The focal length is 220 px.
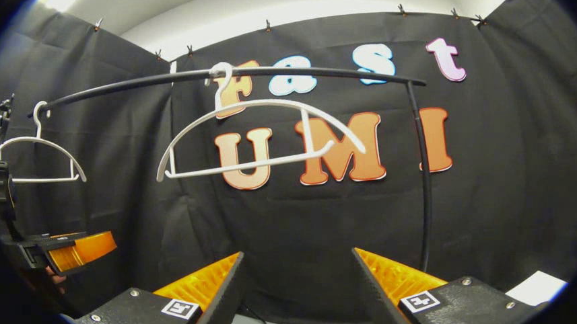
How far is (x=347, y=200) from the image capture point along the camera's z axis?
33.99 inches

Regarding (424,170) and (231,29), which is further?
(231,29)

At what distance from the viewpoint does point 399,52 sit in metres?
0.767

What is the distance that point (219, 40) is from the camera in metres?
1.174

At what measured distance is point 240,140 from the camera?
3.408 ft

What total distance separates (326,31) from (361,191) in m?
0.899

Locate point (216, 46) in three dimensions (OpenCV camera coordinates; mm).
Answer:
(-457, -816, 1116)

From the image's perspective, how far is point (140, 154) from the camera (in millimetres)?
927

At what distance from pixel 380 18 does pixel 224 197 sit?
1349mm

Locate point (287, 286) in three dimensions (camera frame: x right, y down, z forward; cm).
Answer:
(-0.5, 74.7, 96.6)

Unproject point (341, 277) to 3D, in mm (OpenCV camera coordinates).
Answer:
(251, 631, 874)

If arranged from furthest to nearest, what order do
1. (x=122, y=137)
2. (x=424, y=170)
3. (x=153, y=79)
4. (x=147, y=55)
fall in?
(x=147, y=55), (x=122, y=137), (x=424, y=170), (x=153, y=79)

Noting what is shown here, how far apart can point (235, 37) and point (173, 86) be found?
1.755 feet

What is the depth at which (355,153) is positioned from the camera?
0.857m

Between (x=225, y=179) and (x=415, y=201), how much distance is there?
89.4cm

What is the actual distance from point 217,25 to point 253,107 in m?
1.023

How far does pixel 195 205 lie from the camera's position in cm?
108.0

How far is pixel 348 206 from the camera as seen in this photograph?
86.1 centimetres

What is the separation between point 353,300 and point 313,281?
0.839ft

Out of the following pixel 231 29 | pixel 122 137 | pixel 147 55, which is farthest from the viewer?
pixel 231 29

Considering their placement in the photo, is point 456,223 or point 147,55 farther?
point 147,55

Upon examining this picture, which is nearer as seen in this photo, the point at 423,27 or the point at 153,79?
the point at 153,79

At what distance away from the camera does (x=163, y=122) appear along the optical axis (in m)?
1.100
